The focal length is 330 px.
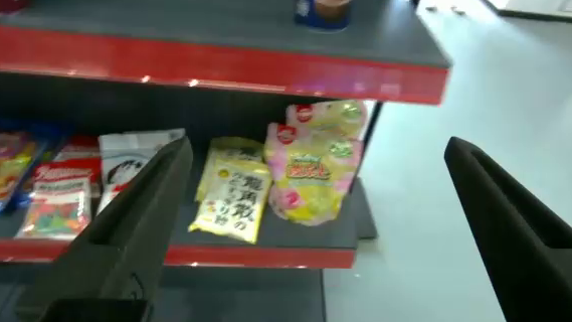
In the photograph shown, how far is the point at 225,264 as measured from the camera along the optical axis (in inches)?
25.29

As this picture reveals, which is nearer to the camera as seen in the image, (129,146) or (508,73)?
(129,146)

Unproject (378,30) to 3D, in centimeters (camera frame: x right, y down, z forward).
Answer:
(10.8, -15.1, 37.8)

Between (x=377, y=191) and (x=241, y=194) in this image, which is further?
(x=377, y=191)

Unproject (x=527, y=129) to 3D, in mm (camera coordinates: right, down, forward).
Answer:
(1366, -179, 1823)

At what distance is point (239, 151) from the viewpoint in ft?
2.545

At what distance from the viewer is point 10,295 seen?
35.09 inches

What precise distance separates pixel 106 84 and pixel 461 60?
2.165 m

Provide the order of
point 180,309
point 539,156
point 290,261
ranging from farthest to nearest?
point 539,156 → point 180,309 → point 290,261

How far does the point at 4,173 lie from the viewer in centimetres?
66.1

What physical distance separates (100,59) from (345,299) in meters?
1.017

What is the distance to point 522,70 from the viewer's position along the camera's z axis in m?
2.166

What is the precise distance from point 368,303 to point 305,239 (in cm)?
58.4

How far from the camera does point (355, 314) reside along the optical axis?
1.054m

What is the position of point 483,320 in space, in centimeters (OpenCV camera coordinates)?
(66.6, 53.9, 109.1)

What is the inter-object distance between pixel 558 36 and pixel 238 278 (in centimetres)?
308.5

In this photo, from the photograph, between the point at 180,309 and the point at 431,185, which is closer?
the point at 180,309

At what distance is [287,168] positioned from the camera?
0.611m

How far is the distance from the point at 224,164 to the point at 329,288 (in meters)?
0.627

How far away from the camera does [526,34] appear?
2.502m

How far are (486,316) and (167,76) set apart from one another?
126.9cm

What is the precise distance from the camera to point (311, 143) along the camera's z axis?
0.592 m

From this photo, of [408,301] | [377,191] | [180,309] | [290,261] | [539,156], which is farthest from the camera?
[539,156]
